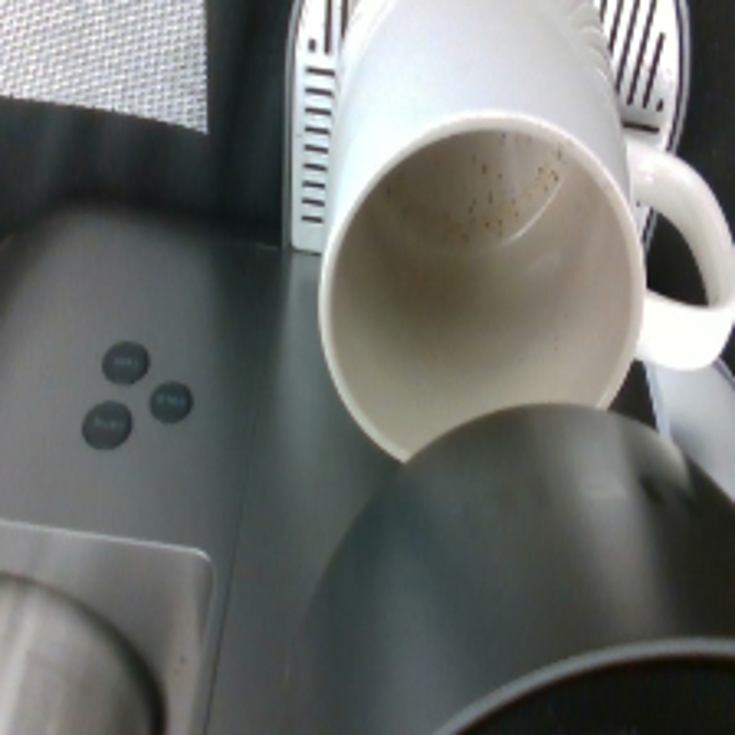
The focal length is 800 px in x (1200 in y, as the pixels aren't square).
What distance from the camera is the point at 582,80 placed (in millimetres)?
240

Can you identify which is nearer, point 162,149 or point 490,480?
point 490,480

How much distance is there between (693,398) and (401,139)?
182 mm

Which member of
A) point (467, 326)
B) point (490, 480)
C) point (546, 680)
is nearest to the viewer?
point (546, 680)

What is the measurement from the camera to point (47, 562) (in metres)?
0.264

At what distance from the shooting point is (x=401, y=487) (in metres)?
0.142

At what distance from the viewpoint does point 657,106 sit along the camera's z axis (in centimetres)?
30.3

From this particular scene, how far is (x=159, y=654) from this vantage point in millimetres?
281

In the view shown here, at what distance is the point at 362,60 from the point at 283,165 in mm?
77

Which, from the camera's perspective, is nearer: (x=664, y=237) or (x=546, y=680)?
(x=546, y=680)

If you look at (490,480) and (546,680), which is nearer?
(546,680)

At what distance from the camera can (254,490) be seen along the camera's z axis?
10.67 inches

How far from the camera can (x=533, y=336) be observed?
28.7cm

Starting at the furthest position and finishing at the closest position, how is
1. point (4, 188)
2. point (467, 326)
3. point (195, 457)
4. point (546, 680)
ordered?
point (4, 188)
point (467, 326)
point (195, 457)
point (546, 680)

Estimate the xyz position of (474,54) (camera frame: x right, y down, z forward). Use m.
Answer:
(0.027, -0.059, 0.228)

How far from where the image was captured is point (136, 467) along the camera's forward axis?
0.892 feet

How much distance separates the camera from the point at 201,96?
0.336 metres

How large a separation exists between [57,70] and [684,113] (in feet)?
0.819

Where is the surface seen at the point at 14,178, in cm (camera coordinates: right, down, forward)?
(-16.1, -5.6, 36.0)

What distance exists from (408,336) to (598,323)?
6.9 centimetres

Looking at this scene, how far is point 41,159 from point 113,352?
9.3 cm

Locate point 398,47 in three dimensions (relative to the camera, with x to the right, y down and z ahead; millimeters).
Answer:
(6, -66, 247)

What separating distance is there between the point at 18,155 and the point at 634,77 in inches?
10.14
